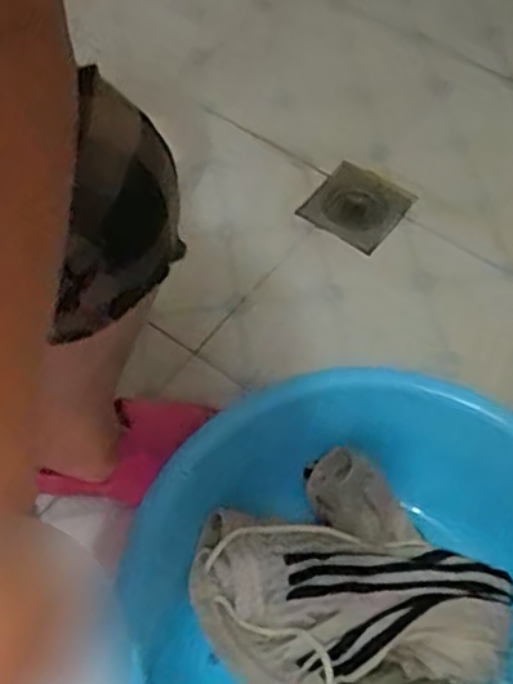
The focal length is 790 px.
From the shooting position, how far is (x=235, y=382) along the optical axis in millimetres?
813

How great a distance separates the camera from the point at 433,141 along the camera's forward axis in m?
1.049

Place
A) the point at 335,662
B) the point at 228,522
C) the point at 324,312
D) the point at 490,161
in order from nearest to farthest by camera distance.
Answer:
the point at 335,662
the point at 228,522
the point at 324,312
the point at 490,161

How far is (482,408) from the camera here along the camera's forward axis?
64.1 cm

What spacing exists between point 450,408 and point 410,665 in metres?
0.198

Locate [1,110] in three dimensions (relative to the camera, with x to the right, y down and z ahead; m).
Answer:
(-0.105, -0.095, 0.320)

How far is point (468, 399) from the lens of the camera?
0.646m

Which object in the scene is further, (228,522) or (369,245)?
(369,245)

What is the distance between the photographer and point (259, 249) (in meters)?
0.930

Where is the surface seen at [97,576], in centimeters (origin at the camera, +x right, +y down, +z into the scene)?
(-13.5, 19.8, 67.9)

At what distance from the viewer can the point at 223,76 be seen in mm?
1182

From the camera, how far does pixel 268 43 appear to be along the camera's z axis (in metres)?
1.145

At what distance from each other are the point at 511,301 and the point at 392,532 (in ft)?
1.004

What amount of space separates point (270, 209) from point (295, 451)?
355 mm

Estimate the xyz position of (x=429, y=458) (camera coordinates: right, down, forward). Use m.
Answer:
(0.147, 0.098, 0.671)

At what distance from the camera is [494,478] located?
2.121ft

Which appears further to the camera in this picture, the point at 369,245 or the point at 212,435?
the point at 369,245

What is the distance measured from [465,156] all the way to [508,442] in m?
0.526

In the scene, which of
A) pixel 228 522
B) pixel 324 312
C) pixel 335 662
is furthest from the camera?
pixel 324 312

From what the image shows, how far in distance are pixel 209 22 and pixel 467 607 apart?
3.177 feet

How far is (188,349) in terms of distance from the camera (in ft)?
2.727
